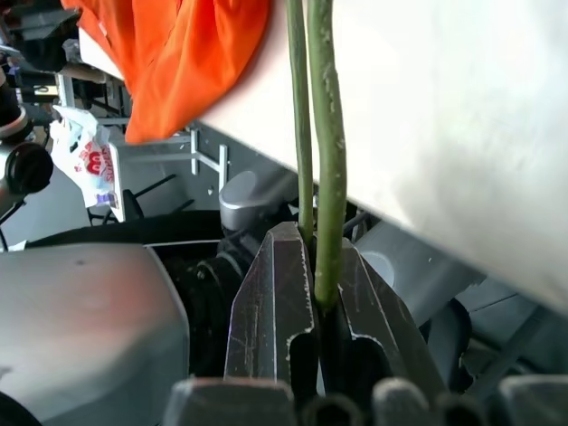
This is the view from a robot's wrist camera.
[request] quick check: the point at (167, 275) or the point at (250, 343) closer to cam?
[reply] point at (250, 343)
[request] If I drew a straight line from the point at (305, 260) to the point at (164, 107), how long would it be in centimetres? Digits only.
[reply] 24.1
[request] Between the point at (178, 302) and the point at (164, 107), which is at greater depth?
[reply] point at (178, 302)
[request] Which one is closer up, the point at (10, 161) or the point at (305, 260)?
[reply] point at (305, 260)
[request] Based on this photo, what's the distance between the point at (178, 302) and the point at (522, 137) in centimetres? Digits only.
[reply] 29.0
[request] From this vantage point, how far off is the point at (522, 137) in centimetres? Digits only.
[reply] 9.6
